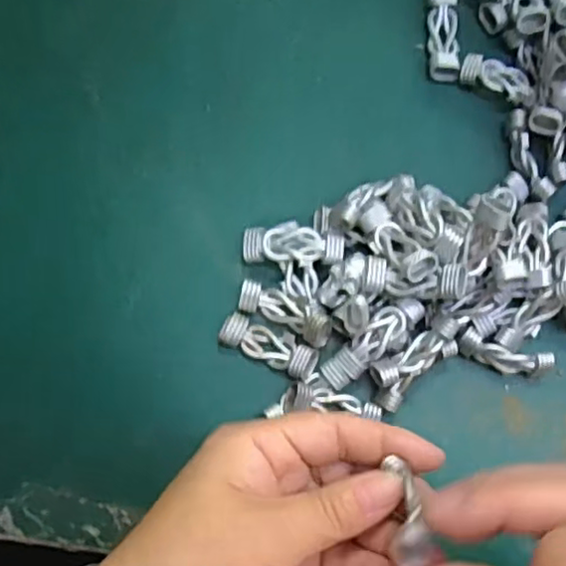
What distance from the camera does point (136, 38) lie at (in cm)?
35.1

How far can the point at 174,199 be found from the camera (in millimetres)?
335

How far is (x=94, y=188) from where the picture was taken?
0.336 meters

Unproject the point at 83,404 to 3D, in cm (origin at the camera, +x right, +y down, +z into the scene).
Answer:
(-9.2, 5.7, 31.6)

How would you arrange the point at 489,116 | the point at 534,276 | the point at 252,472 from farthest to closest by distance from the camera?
the point at 489,116
the point at 534,276
the point at 252,472

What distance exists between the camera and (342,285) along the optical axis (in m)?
0.303

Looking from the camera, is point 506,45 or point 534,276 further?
point 506,45

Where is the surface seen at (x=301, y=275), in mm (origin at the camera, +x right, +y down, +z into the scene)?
(9, -3, 311)

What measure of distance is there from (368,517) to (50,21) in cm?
27.5

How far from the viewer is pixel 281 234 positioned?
1.028ft

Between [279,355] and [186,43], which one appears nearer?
[279,355]

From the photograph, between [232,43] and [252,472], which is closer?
[252,472]

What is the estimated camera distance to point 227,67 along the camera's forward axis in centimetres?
34.6

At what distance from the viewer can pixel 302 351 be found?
30.5cm

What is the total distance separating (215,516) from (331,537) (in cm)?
4.1

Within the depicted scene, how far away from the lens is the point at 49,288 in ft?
1.075

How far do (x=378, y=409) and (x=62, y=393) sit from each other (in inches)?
5.75

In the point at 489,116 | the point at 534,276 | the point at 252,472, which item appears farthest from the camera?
the point at 489,116

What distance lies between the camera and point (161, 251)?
1.082 ft

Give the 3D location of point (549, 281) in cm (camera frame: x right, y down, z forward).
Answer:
(12.4, -0.1, 30.1)

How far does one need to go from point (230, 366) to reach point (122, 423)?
0.056 metres

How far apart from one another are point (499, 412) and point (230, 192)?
0.167 meters

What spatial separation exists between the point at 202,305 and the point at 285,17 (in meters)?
0.149
